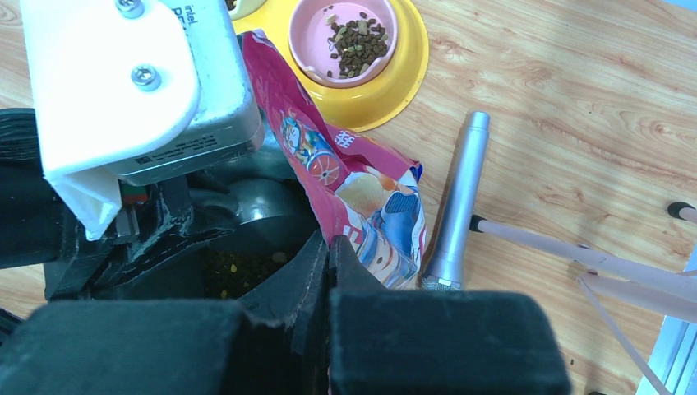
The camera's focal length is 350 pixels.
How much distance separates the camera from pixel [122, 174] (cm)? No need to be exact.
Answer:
9
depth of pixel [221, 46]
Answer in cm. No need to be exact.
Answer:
8
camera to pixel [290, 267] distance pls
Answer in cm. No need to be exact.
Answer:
10
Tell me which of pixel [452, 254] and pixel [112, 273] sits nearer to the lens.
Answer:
pixel [112, 273]
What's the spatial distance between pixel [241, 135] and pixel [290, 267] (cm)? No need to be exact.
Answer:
4
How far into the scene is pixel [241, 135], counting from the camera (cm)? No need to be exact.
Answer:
9
